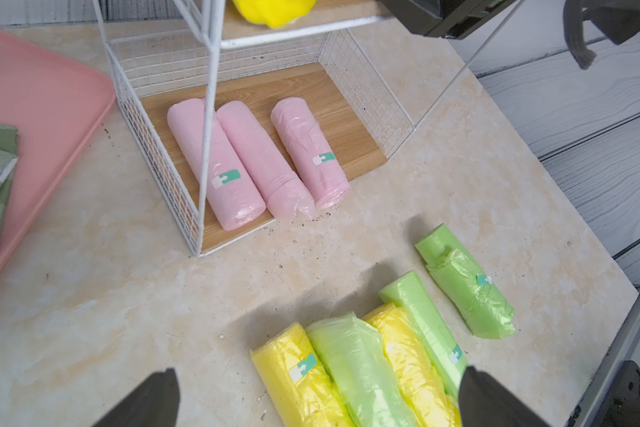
[request] To nest the green roll at (347, 341) onto the pink roll at (233, 195), which horizontal direction must the green roll at (347, 341) move as the camera sees it: right or left?
[reply] left
[request] If I stand where the camera is, which way do I move my hand to go from the green roll at (347, 341) to the pink roll at (233, 195), left or right?
[reply] left
[request] Cutting away the image from the bottom up, is the yellow roll at (313, 412) gone before the pink roll at (233, 195)?
[reply] yes
